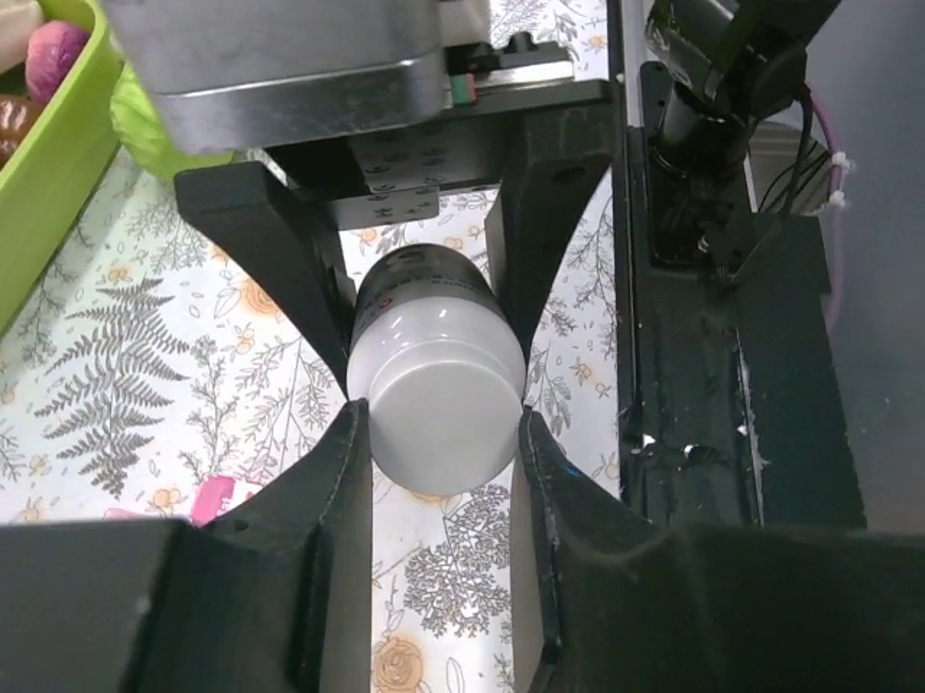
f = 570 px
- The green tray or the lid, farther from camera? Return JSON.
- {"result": "green tray"}
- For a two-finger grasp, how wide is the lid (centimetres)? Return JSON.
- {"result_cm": 3.6}
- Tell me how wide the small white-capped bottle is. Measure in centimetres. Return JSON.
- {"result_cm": 4.8}
